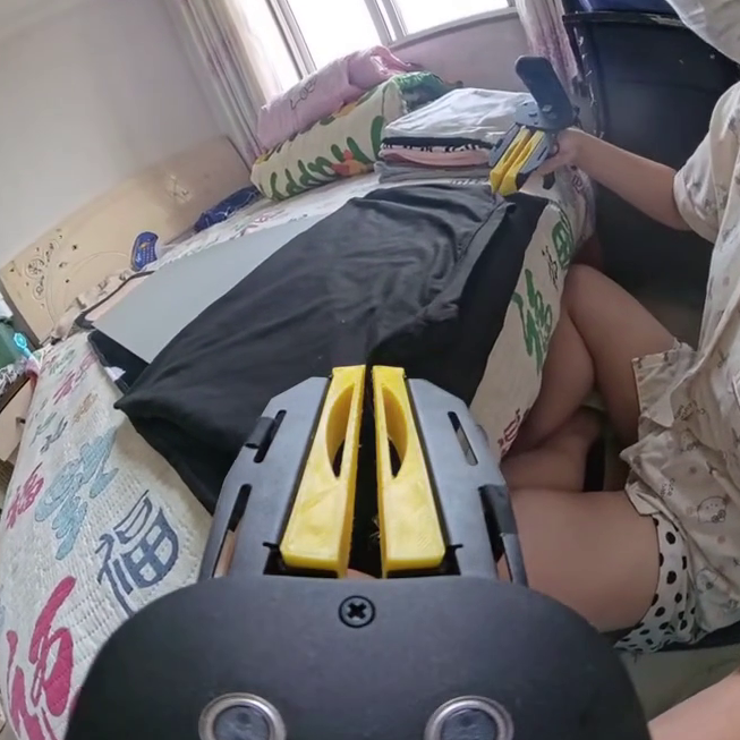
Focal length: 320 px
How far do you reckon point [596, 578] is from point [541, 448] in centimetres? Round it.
The segment joining point [596, 578] and point [541, 448] has a length of 27 cm.
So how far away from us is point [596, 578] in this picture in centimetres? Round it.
The camera's distance to point [596, 578] comes out to 29 cm.
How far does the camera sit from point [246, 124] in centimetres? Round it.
The camera depth at point [246, 124] is 220 cm.
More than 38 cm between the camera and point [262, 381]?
no
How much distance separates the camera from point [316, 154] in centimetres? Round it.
The camera is separated from point [316, 154] by 139 cm.
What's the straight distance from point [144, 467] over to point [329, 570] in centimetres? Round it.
The Euclidean distance from point [144, 467] to point [329, 570] measures 33 cm.
